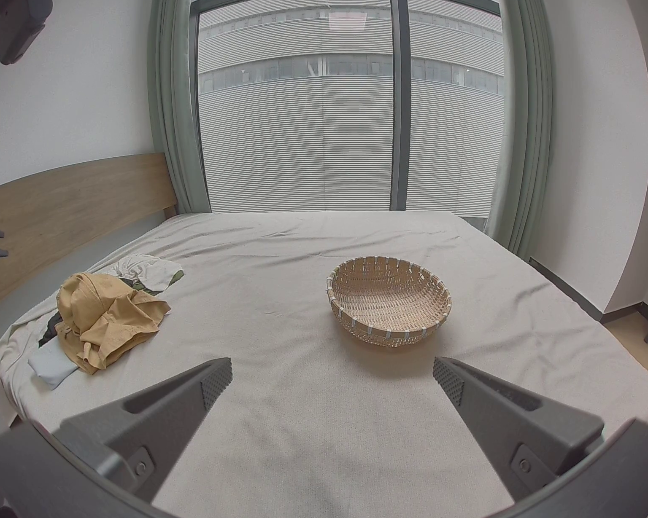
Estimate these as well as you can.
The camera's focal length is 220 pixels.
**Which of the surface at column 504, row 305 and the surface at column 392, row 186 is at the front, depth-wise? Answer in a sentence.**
Weighing the surface at column 504, row 305 against the surface at column 392, row 186 for camera distance, the nearer is the surface at column 504, row 305.

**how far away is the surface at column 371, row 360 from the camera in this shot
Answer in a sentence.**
In this image, the depth of the surface at column 371, row 360 is roughly 0.38 meters.

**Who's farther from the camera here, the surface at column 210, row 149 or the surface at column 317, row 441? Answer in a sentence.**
For the surface at column 210, row 149 versus the surface at column 317, row 441, the deeper object is the surface at column 210, row 149.

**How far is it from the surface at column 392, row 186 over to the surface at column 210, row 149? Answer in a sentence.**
Taking depth into account, the surface at column 392, row 186 and the surface at column 210, row 149 are 1.32 meters apart.

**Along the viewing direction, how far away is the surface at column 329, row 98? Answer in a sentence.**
The surface at column 329, row 98 sits 1.20 meters from the camera.

